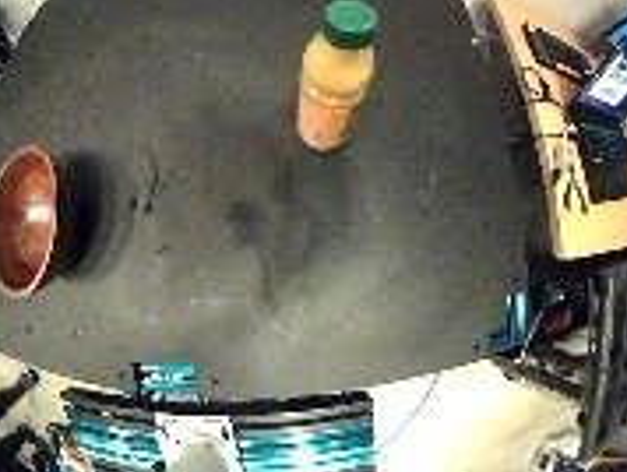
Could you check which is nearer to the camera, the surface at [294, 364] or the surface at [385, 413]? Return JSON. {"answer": "surface at [294, 364]"}
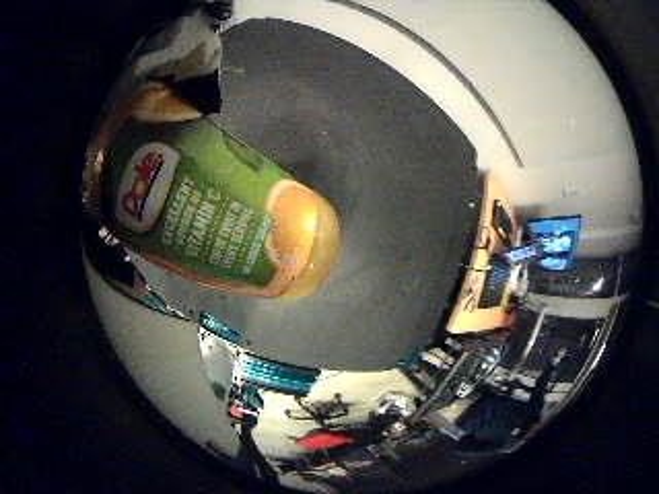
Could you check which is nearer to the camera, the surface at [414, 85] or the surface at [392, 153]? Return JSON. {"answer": "surface at [392, 153]"}
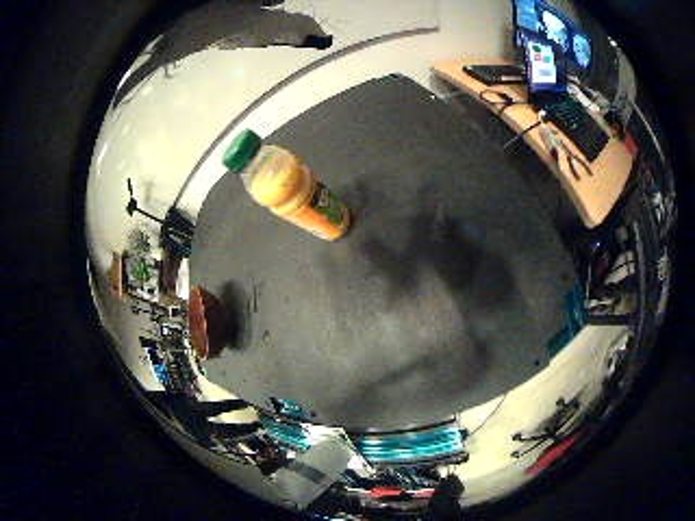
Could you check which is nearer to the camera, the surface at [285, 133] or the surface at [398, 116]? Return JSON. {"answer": "surface at [398, 116]"}
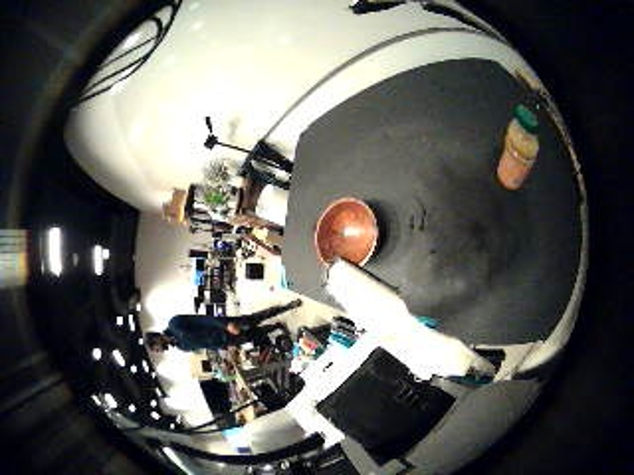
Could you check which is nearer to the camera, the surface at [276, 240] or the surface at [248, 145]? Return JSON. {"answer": "surface at [248, 145]"}
